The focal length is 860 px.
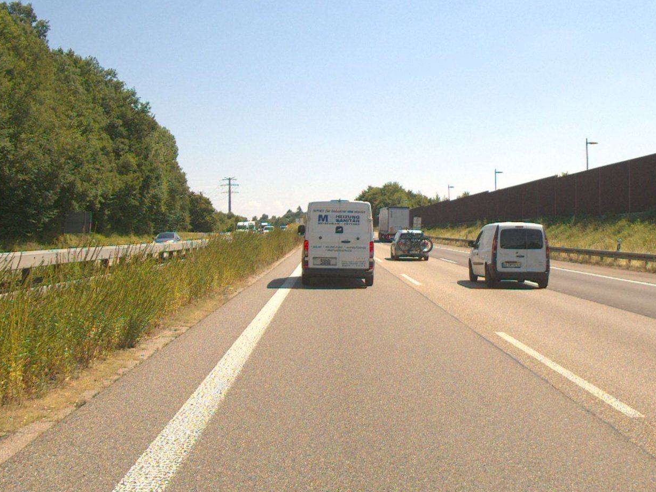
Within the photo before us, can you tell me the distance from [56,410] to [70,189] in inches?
2939

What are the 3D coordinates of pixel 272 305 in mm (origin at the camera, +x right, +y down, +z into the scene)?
(-1116, 1143, 17517)

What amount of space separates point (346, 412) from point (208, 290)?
1264cm

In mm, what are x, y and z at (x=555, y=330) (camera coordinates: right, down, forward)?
(3601, 1283, 13562)

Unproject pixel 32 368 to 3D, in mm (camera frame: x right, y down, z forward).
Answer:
(-2836, 1123, 8391)

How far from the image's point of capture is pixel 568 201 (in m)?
72.4

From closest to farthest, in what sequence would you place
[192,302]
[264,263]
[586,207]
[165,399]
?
[165,399]
[192,302]
[264,263]
[586,207]

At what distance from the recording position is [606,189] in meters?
63.0

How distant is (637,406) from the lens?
301 inches

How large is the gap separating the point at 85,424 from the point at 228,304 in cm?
1058

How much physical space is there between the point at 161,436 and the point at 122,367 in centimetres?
364

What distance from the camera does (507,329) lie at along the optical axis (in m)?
13.7

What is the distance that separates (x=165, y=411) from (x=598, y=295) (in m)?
16.1

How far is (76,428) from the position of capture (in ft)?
21.7

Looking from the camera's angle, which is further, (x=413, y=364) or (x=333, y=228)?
(x=333, y=228)

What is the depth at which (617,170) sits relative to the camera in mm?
60806

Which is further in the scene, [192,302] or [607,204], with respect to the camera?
[607,204]

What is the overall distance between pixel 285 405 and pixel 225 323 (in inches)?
261

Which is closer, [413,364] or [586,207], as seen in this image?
[413,364]

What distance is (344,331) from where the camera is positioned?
13134 millimetres

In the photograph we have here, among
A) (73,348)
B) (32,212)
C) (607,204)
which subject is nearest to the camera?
(73,348)

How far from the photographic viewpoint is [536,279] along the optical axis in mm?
23849

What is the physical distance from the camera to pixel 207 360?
1011 centimetres
